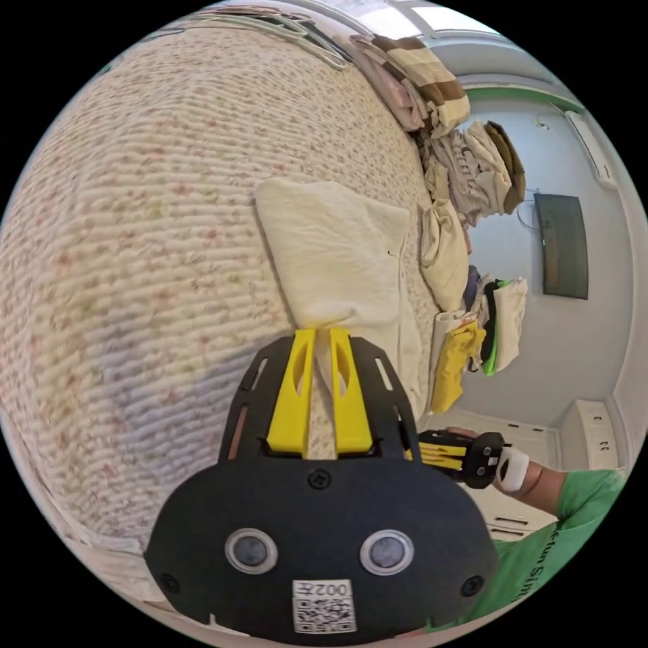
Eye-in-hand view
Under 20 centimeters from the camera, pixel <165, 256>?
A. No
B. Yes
B
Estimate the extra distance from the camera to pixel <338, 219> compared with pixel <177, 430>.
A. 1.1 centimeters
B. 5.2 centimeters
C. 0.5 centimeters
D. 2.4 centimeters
B
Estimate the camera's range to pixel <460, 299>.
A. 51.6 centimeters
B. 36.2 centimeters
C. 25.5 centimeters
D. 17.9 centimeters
A
